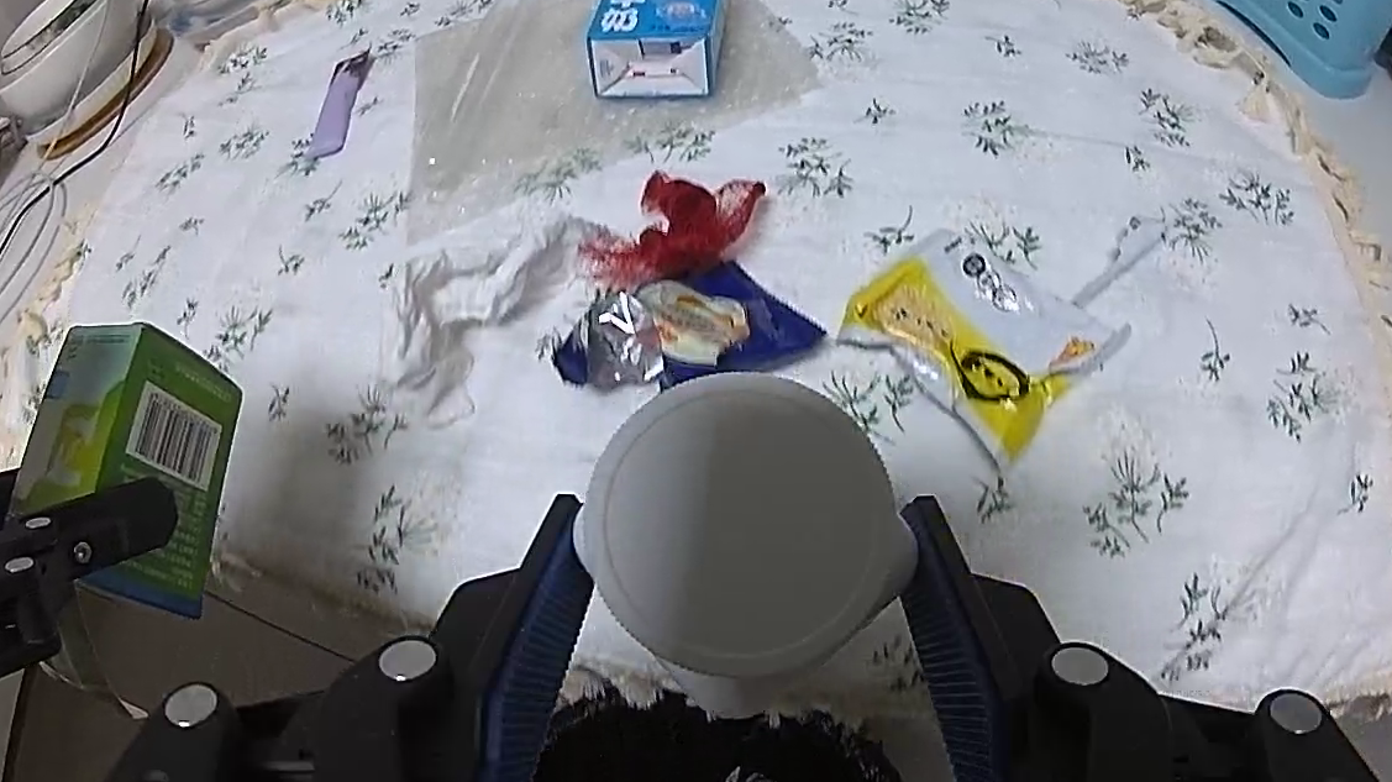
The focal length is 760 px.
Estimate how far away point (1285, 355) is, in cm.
28.4
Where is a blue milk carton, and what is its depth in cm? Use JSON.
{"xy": [657, 32], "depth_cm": 36.0}
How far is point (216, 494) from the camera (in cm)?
18.5
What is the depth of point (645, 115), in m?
0.391
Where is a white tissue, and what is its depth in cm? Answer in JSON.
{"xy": [476, 298], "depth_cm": 30.2}
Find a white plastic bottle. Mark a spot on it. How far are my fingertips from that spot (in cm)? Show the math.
Where the fingertips would meet: at (758, 540), depth ~ 12.9 cm
White plastic bottle: at (747, 526), depth ~ 8.7 cm
Ahead = object depth - fingertip depth = 8.7 - 12.9 = -4.2 cm
Right of the fingertips ~ -0.2 cm
Down from the fingertips ~ -1.3 cm
Straight-line distance = sqrt(ahead**2 + right**2 + down**2) = sqrt((-4.2)**2 + (-0.2)**2 + (-1.3)**2) = 4.4 cm
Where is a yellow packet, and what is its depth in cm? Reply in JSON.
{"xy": [982, 347], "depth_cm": 29.2}
